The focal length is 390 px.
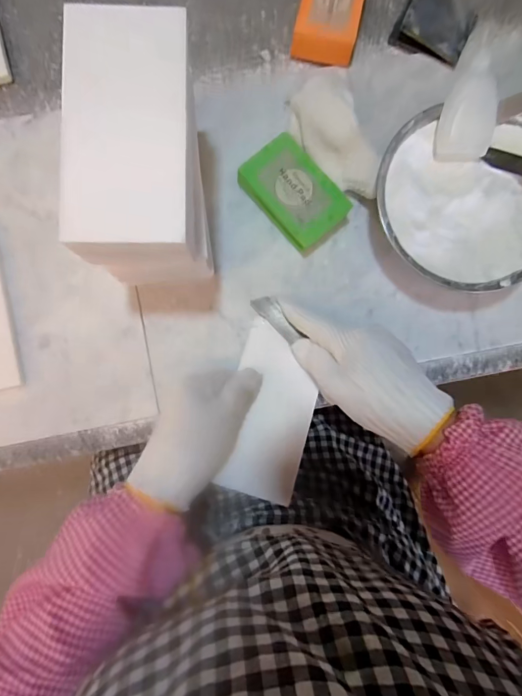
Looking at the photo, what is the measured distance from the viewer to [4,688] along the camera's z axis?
9.25 inches

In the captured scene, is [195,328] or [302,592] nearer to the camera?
[302,592]

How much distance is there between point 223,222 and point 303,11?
0.214 meters

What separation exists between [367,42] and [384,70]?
4.3 centimetres

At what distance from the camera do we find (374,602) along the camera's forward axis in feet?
0.679

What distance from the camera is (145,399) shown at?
1.192 feet

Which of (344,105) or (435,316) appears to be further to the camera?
(435,316)

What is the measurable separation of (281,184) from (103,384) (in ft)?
0.801

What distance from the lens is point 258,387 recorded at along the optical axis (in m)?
0.340

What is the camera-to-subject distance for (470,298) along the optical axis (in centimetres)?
38.9

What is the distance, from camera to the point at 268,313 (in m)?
0.367

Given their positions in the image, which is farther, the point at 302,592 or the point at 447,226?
the point at 447,226

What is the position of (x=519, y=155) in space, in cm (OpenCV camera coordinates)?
(23.1, -17.3, 35.3)

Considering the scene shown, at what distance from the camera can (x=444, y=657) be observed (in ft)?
0.591

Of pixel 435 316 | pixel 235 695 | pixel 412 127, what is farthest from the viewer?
pixel 435 316

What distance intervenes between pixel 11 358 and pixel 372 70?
1.471 feet

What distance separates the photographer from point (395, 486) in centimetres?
44.0

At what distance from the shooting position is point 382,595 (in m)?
0.214

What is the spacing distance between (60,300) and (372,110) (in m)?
0.357

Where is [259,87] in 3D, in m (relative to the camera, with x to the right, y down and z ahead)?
(-0.002, -0.262, 0.387)

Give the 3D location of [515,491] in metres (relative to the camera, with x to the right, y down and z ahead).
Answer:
(0.158, 0.089, 0.252)

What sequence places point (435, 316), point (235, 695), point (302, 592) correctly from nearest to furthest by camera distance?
point (235, 695)
point (302, 592)
point (435, 316)

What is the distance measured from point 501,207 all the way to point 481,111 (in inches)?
3.25
